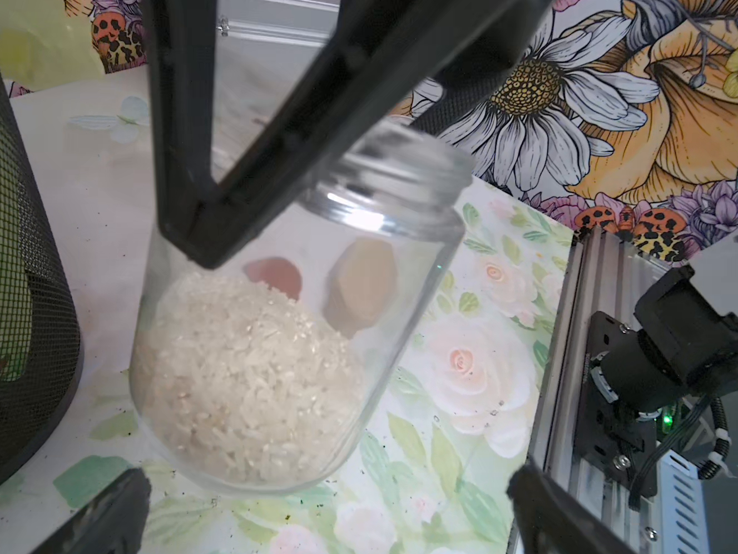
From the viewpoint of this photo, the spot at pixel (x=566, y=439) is 36.2 centimetres away.
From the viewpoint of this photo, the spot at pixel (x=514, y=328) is 44.2 centimetres away.
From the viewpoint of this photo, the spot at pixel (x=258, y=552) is 23.4 centimetres away.
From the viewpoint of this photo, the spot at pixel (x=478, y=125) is 66.2 centimetres away.
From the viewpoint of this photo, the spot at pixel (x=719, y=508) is 36.2 centimetres away.
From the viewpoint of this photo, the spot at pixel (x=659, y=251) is 63.2 centimetres away.
